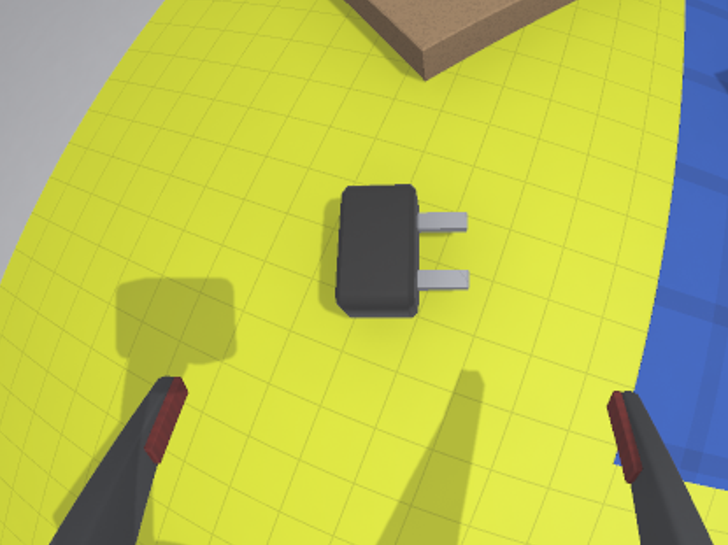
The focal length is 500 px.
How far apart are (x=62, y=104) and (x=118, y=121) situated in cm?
156.7

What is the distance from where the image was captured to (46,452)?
0.645 ft

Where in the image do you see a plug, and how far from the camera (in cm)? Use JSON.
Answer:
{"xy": [388, 251], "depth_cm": 16.9}

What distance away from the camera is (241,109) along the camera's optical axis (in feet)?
0.751

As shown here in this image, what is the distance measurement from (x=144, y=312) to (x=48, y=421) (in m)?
0.076

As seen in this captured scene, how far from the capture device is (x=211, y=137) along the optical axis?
0.745 ft

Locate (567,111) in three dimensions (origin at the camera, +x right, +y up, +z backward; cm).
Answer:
(8.8, 7.1, -19.9)

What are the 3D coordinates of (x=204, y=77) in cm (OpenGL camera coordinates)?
(-8.5, 10.0, -24.0)

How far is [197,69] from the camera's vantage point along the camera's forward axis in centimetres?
24.3

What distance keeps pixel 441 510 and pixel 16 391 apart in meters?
0.209

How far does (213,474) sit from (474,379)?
10.7 cm

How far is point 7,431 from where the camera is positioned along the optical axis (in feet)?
0.668

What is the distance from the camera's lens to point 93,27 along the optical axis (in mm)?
1537

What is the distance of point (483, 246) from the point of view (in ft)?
0.619

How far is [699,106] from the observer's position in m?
0.189
